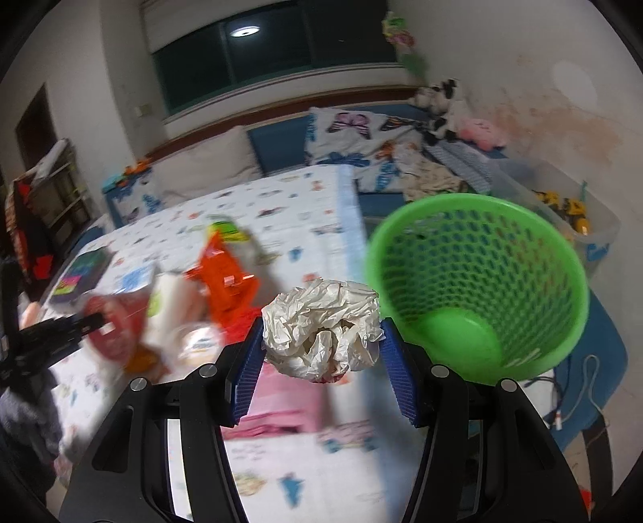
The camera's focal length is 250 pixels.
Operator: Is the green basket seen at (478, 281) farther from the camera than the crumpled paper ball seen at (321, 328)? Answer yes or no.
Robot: yes
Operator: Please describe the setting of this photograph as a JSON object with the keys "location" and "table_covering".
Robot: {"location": "indoor room", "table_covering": "white patterned cloth"}
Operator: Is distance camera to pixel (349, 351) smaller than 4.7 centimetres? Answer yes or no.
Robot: no
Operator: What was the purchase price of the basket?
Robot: The photograph does not reveal its price.
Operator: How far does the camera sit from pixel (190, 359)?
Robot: 21.5 centimetres
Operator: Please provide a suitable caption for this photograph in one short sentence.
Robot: A robotic gripper holds a crumpled piece of paper near a green basket in a cluttered room.
